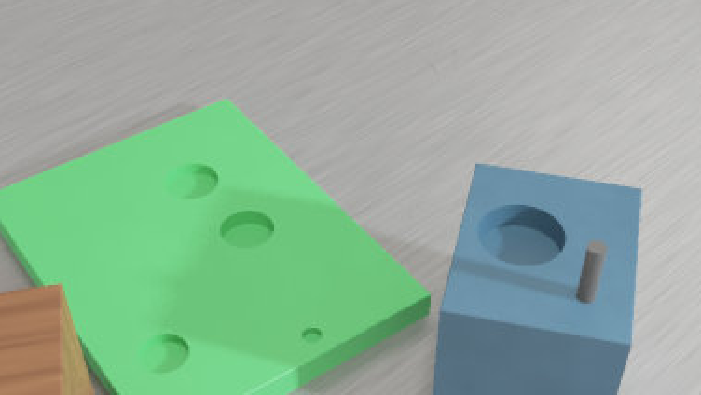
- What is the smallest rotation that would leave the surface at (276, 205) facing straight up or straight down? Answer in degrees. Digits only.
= 0
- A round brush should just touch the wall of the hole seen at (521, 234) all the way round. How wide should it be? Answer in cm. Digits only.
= 3
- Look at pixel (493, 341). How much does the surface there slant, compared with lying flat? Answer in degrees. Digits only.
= 90
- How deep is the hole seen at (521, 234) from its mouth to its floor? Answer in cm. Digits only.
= 1
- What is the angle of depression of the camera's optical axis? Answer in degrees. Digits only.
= 42
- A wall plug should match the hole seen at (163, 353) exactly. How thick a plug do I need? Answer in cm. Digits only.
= 2
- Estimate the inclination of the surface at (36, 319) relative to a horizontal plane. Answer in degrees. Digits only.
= 0
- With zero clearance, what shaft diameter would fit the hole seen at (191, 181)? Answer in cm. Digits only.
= 3
